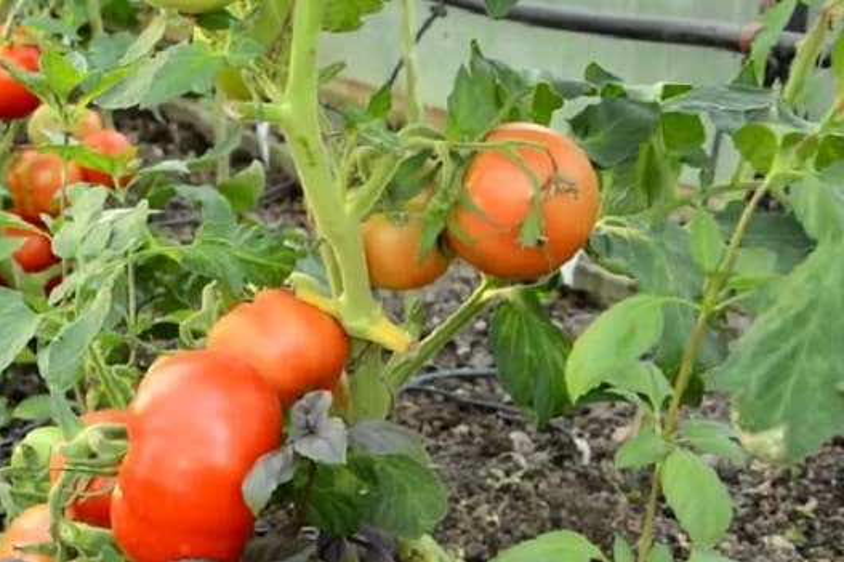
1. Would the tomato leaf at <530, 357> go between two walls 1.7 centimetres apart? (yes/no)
no
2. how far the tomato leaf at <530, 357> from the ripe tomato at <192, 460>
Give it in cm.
22.8 centimetres
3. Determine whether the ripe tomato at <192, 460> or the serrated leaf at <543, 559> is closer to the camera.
the ripe tomato
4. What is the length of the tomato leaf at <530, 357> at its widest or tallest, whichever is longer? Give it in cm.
6.6 centimetres
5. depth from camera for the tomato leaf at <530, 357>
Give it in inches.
49.1 inches
